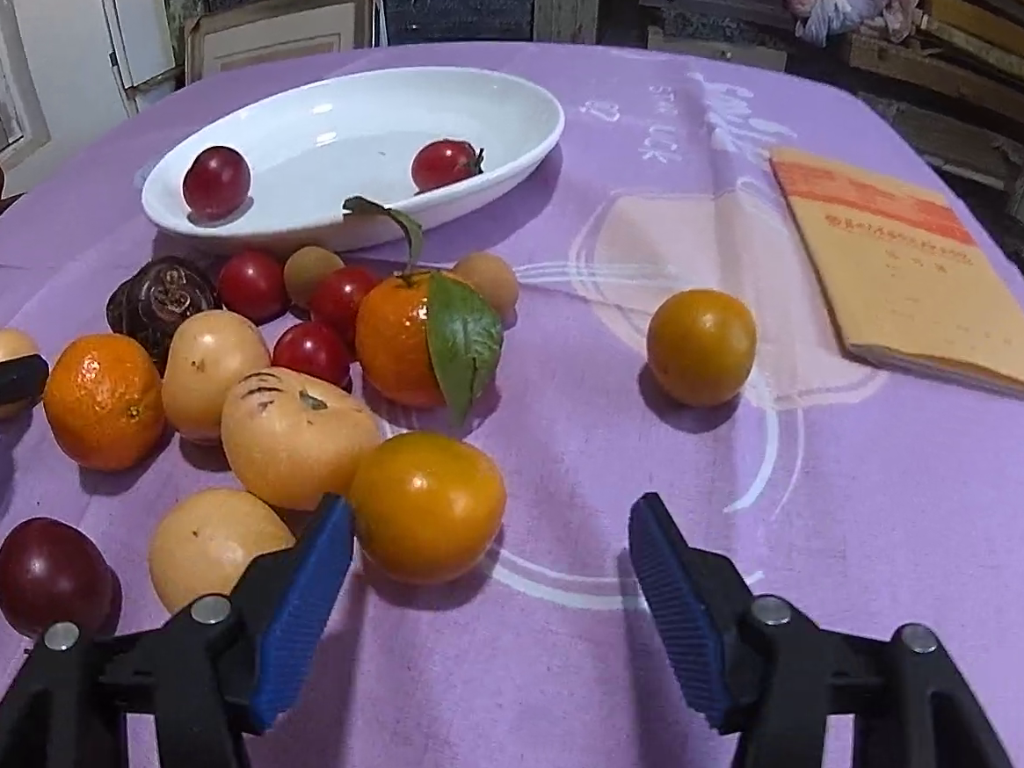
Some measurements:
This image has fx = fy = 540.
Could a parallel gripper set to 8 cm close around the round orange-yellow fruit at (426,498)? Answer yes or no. yes
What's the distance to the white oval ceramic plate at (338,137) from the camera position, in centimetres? The distance between the lens and the white oval ceramic plate at (338,137) is 35.2 cm.
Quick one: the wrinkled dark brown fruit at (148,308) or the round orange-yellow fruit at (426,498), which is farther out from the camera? Of the round orange-yellow fruit at (426,498) and the wrinkled dark brown fruit at (148,308), the more remote from the camera is the wrinkled dark brown fruit.
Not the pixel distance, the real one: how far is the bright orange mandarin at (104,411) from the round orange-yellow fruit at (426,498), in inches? The bright orange mandarin at (104,411) and the round orange-yellow fruit at (426,498) are 4.5 in apart.
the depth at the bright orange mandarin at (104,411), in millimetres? Measured from the camera, the bright orange mandarin at (104,411) is 142 mm away.
